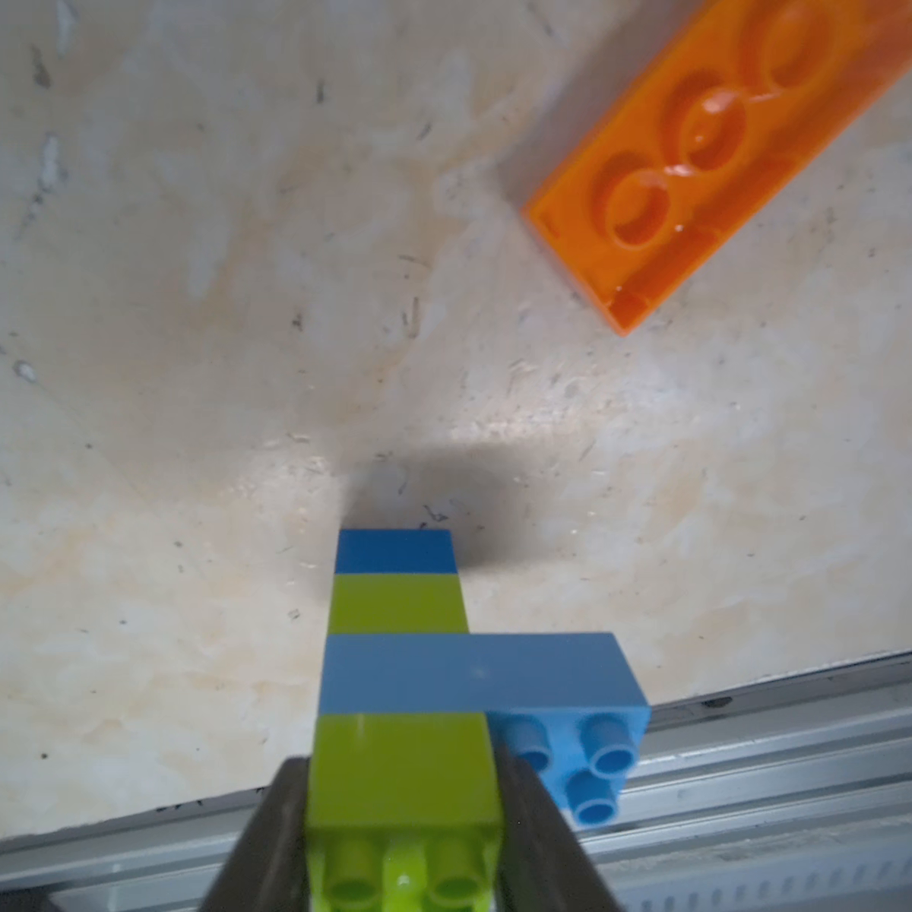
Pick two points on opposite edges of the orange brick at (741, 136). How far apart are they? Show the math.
Actual size ≈ 3.1 cm
Edge pixels: (661, 51), (786, 183)
Size in pixels = sqrt((786 - 661)^2 + (183 - 51)^2) = 182 px
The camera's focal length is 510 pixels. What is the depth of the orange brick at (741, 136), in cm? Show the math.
Distance from the camera = focal length * actual size / size in pixels = 510 * 3.1 / 182 = 8.7 cm
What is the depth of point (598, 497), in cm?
13.4
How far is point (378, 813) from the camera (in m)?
0.074
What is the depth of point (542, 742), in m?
0.085
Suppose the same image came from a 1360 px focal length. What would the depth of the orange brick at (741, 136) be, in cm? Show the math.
Distance from the camera = focal length * actual size / size in pixels = 1360 * 3.1 / 182 = 23.2 cm
